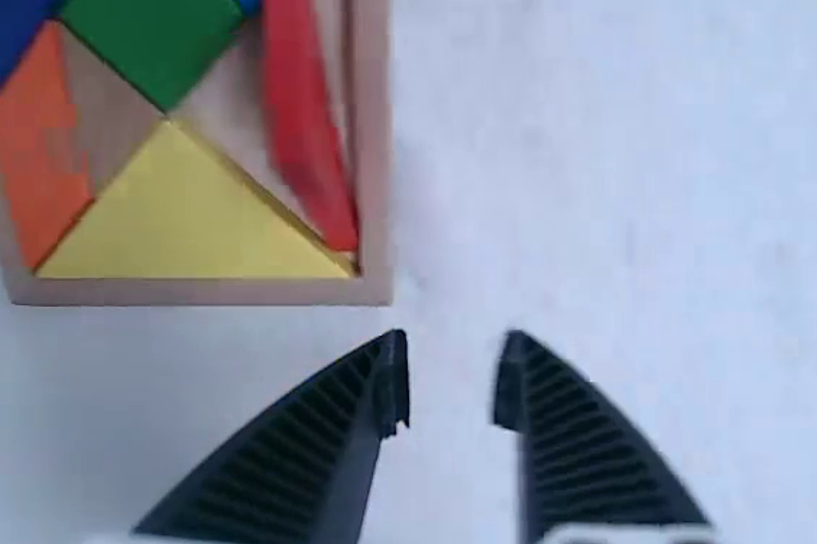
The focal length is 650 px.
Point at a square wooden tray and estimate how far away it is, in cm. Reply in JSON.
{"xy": [372, 94], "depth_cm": 17.6}
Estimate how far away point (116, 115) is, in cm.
17.8
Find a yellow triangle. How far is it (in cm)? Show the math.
Pixel: (188, 216)
Edges: (195, 277), (196, 133)
Size in the image = √((196 - 195)² + (277 - 133)²) = 144 px
Physical size ≈ 4.4 cm
Distance from the camera = focal length · physical size / size in the image = 650 · 4.4 / 144 = 19.9 cm
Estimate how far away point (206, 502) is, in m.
0.087
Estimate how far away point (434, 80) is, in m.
0.178
